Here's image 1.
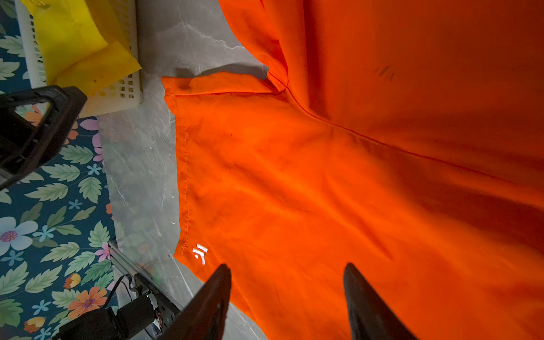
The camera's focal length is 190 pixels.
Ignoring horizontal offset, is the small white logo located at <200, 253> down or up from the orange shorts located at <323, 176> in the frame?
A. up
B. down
B
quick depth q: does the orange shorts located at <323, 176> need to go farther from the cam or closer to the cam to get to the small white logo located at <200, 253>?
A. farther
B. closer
A
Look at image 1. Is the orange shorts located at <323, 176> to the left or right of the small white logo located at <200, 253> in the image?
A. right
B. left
A
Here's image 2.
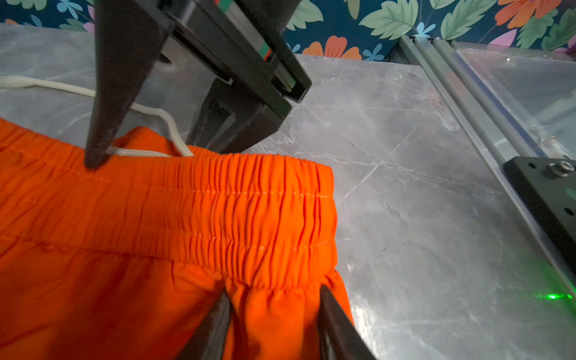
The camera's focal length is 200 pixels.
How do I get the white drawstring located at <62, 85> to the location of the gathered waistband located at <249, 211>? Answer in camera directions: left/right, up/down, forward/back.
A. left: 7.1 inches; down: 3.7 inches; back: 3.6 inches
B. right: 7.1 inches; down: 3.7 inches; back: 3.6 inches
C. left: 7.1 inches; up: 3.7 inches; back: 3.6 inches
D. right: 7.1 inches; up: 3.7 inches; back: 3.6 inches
B
